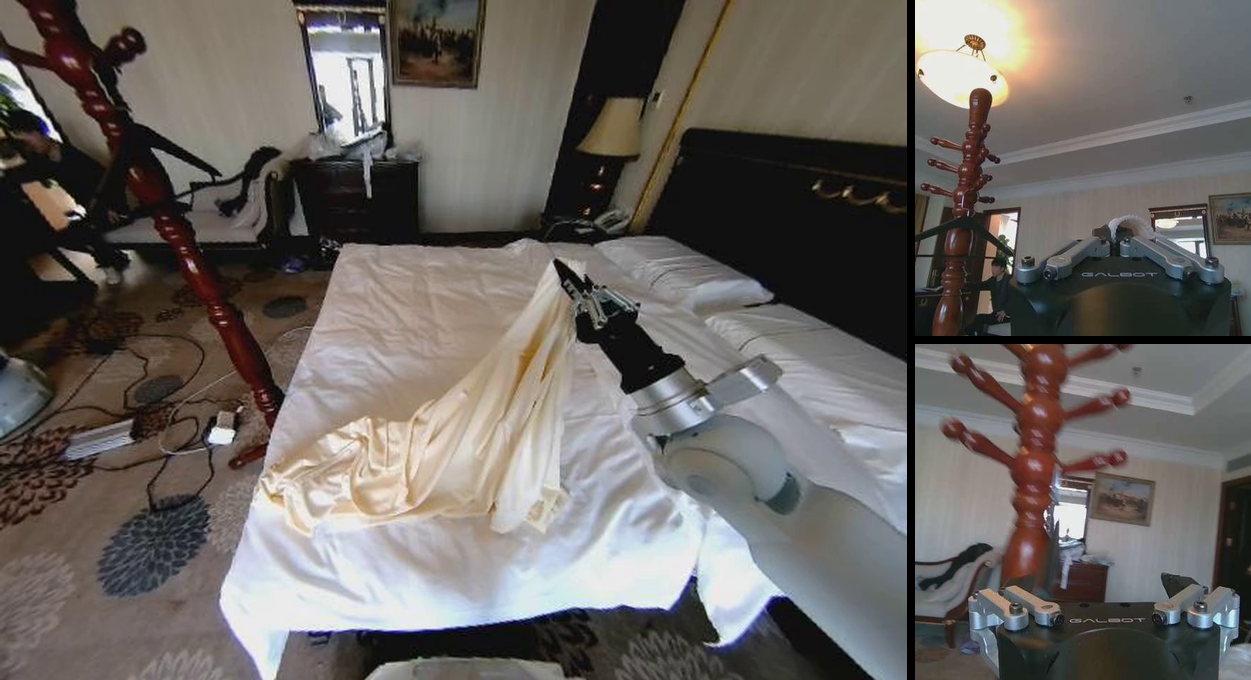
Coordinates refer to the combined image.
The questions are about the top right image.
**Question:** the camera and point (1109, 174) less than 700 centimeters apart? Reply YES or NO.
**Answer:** YES

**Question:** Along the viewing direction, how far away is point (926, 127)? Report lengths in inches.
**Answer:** Maybe 131 inches.

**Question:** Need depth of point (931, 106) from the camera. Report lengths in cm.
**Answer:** 288 centimeters from the camera.

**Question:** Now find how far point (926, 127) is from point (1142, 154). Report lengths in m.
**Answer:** That's roughly 2.66 meters.

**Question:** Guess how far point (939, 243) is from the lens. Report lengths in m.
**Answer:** 4.70 meters.

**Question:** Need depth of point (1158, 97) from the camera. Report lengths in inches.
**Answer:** It's roughly 100 inches from the lens.

